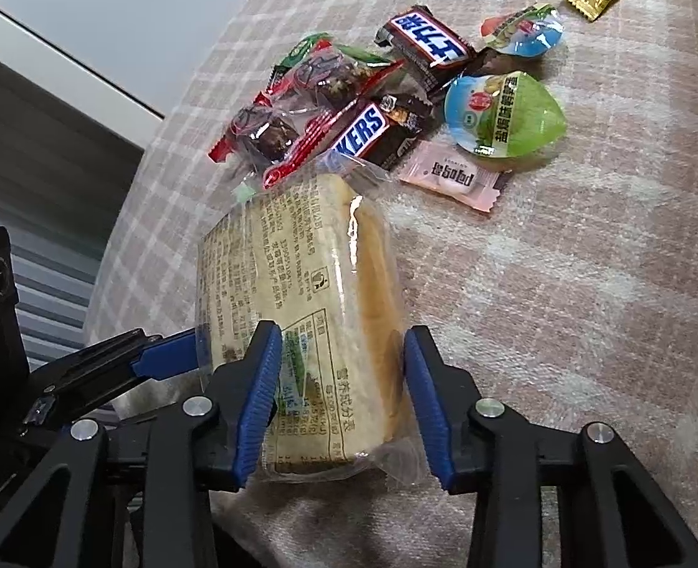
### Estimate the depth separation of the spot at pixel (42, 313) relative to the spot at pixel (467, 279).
Something like 10.8 inches.

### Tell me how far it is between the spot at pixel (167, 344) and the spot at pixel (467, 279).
Somewhere around 5.3 inches.

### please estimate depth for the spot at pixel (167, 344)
Depth: 6.5 inches.

